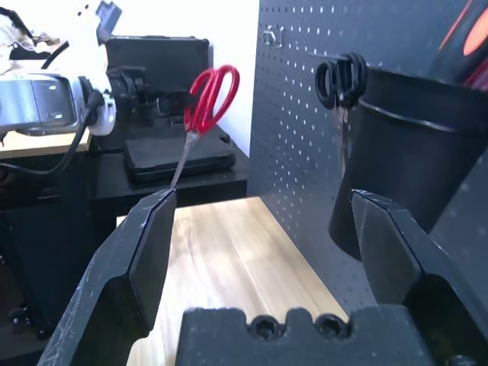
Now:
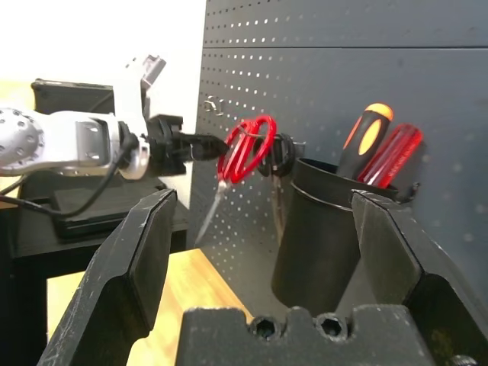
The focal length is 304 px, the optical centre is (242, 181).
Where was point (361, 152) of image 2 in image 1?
[466, 52]
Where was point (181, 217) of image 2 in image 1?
[241, 167]
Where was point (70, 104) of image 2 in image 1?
[138, 57]
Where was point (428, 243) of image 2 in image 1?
on the gripper
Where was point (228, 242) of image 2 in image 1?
[287, 190]
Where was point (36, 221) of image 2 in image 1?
[111, 168]
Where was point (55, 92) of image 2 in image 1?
[124, 46]
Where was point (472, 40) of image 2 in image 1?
out of view
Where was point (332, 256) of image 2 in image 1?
[410, 193]
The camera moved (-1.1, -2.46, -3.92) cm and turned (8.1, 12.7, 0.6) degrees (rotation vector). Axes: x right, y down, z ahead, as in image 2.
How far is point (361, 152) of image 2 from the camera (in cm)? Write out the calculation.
Same point in image 1: (466, 52)
Lens distortion: small
Corrected for the turn = (466, 52) rotated by (-8.1, -12.7, -0.6) degrees = (367, 110)
Disparity in y = 110 - 152 = -42 px
Pixels from centre = 110 - 181 = -71 px
Depth = (focal length * move down - pixels from centre * move ahead) / disparity = (304 * (-2.46) - (-71) * (-3.92)) / (-42) = (-747.84 - 278.32) / (-42) = -1026.16 / (-42) = 24.4 cm
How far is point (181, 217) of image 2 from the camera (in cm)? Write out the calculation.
Same point in image 1: (241, 167)
Lens distortion: small
Corrected for the turn = (241, 167) rotated by (-8.1, -12.7, -0.6) degrees = (172, 211)
Disparity in x = 172 - 181 = -9 px, too small to triangulate
Depth ~ 103.5 cm
